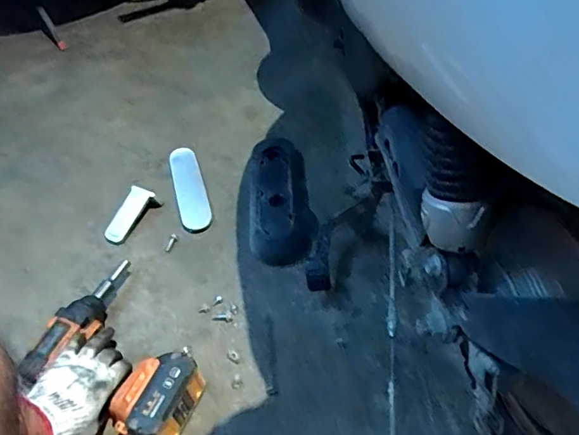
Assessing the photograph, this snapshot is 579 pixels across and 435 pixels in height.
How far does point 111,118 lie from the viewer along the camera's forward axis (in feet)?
3.460

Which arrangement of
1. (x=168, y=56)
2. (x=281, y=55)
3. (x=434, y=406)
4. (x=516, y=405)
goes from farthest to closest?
1. (x=168, y=56)
2. (x=281, y=55)
3. (x=434, y=406)
4. (x=516, y=405)

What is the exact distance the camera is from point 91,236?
829 mm

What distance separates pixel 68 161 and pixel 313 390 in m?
0.708

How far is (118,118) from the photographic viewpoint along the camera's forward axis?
1.052 m

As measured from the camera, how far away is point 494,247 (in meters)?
0.387

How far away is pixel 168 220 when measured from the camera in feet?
2.783

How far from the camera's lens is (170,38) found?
133.3 cm

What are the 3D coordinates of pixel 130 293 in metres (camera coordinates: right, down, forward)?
(-0.261, 0.124, 0.761)

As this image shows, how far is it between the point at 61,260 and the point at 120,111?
15.84 inches

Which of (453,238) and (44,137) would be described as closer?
(453,238)

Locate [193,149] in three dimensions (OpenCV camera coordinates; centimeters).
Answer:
(-20.5, -14.5, 99.1)

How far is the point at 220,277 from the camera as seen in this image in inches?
30.26

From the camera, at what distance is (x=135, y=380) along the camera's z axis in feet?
1.905

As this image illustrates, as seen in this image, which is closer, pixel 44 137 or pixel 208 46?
pixel 44 137

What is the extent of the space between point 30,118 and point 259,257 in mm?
701

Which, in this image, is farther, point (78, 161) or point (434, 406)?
point (78, 161)

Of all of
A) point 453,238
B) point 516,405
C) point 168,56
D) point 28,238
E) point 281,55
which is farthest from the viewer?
point 168,56

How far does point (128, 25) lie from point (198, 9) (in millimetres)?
215

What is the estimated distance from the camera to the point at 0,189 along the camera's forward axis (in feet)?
3.088

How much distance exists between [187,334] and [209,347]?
0.044m

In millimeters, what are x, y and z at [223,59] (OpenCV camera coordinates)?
(-187, -449, 1324)

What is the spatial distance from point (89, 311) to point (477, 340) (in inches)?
21.35
